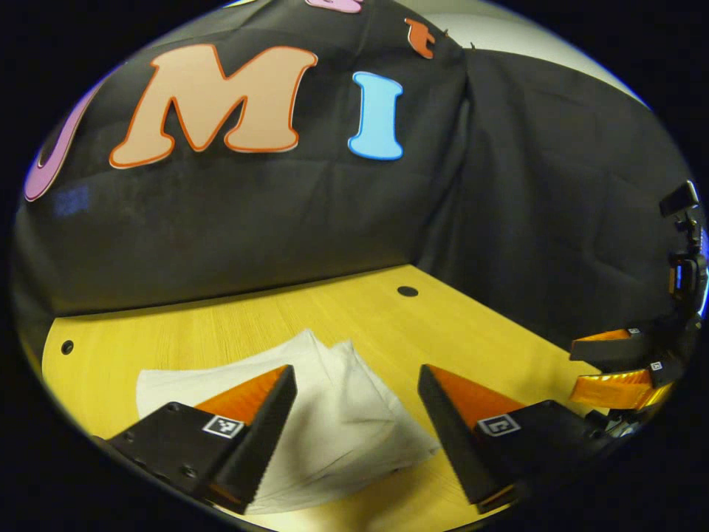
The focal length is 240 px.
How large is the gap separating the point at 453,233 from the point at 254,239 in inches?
25.34

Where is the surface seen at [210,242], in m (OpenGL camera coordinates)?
(-0.256, 0.048, -0.362)

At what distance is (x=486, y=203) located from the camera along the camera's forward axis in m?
0.703

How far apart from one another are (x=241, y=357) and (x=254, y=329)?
0.250 feet

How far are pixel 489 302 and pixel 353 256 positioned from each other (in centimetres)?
56.3

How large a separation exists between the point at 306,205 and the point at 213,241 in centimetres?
19.4

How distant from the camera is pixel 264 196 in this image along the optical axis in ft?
1.264

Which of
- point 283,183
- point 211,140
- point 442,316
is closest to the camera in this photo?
point 211,140

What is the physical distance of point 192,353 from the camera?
290mm

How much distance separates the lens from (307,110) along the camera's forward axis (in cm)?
34.9

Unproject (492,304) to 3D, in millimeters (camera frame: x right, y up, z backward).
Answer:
(508, -161, -758)

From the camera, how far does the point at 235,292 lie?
46.1 centimetres

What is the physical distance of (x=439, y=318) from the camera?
0.475 m

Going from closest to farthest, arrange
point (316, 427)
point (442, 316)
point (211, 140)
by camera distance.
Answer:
point (316, 427) → point (211, 140) → point (442, 316)

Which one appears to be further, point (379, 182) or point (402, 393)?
point (379, 182)

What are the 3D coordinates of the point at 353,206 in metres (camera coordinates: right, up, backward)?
(-0.003, 0.149, -0.507)

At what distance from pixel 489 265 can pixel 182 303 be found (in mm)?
920

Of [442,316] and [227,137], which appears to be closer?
[227,137]

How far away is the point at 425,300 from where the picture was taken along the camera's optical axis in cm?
53.9

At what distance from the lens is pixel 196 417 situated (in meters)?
0.062

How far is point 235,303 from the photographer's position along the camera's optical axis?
17.35 inches

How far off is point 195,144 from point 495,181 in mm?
845
